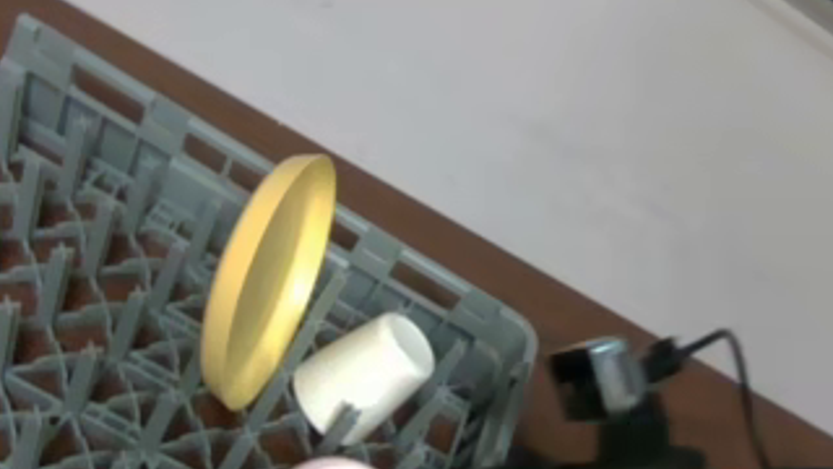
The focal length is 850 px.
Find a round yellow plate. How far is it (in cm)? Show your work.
Position in the image: (279, 235)
Edges: (219, 393), (315, 154)
Span in pixels = sqrt((315 - 219)^2 + (393 - 154)^2) = 258 px
Actual span ≈ 16.5 cm
Depth = focal length * actual span / span in pixels = 850 * 16.5 / 258 = 54.4 cm
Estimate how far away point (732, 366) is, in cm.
96.3
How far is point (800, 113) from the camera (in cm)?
74.4
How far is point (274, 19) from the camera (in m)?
0.775
